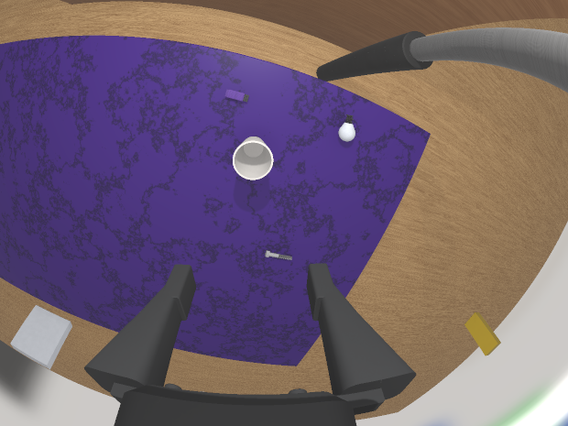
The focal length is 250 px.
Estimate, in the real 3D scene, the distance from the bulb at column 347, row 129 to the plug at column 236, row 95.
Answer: 225 mm
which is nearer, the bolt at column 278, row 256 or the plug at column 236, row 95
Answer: The plug
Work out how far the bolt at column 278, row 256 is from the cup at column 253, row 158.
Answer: 249 mm
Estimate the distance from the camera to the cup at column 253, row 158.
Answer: 492 mm
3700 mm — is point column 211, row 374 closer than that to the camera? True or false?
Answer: True
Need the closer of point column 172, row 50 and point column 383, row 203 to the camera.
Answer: Point column 172, row 50
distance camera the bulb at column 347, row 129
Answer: 467 mm
